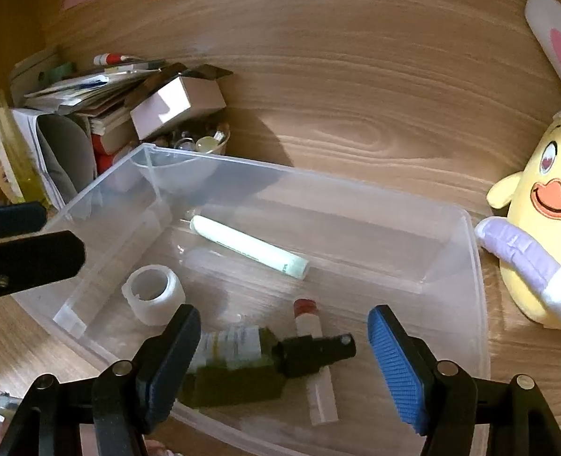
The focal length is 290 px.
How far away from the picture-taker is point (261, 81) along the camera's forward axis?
27.0 centimetres

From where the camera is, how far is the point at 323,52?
233mm

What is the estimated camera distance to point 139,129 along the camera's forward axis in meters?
0.256

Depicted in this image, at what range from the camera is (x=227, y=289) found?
209 mm

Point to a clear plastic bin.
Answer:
[478,302]

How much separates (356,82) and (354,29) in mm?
53

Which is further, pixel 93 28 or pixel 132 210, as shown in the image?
pixel 93 28

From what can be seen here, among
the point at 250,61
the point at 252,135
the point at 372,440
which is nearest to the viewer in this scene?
the point at 372,440

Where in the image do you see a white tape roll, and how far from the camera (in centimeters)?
(152, 288), 18.6 centimeters

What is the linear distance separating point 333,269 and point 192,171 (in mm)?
135

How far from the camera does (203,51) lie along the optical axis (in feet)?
0.866

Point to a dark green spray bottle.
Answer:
(257,367)

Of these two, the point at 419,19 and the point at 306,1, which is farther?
the point at 306,1

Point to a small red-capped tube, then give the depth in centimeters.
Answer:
(321, 397), 13.6 centimeters

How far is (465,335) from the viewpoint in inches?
4.53

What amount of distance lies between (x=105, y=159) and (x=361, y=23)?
0.937 ft

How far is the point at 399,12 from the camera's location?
7.24 inches

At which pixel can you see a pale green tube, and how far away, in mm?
(249,246), 221 mm

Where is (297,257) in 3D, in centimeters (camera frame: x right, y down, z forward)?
(1.2, 2.1, 21.0)

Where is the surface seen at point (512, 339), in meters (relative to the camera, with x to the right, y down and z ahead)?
(0.186, 0.087, 0.164)

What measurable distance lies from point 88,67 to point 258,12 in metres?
0.276

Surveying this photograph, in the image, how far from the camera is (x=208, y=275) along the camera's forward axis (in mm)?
219
